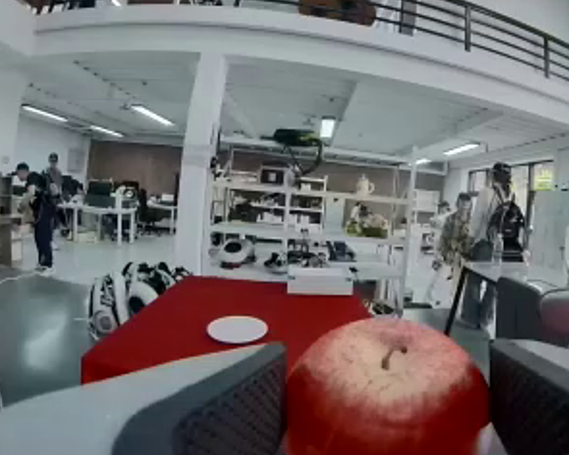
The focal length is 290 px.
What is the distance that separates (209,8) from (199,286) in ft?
8.760

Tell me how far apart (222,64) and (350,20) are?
4.783 feet

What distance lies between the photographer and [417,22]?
2.628 metres

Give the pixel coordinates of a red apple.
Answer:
[382, 421]

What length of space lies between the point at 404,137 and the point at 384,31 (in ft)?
11.711

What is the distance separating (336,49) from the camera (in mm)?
2487

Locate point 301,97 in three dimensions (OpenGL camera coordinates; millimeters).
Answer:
(185, 1959, -4220)

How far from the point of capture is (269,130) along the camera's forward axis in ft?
21.931

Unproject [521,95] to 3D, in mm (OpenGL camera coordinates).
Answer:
(2593, 1527, -2343)

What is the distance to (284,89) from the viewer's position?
13.166 feet

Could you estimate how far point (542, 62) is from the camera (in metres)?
2.453

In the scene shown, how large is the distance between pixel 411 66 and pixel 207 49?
201.0cm

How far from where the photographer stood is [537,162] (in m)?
4.290

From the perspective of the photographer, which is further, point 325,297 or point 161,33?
point 161,33

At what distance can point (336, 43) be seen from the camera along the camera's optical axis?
247.7 cm

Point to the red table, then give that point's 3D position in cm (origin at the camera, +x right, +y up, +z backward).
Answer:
(168, 338), at (-30.1, -27.7, -75.3)

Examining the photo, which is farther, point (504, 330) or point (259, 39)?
point (259, 39)

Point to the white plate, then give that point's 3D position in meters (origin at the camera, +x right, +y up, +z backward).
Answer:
(234, 330), at (-0.141, -0.274, -0.800)

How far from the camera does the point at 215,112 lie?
2.731 metres

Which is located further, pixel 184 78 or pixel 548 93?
pixel 184 78
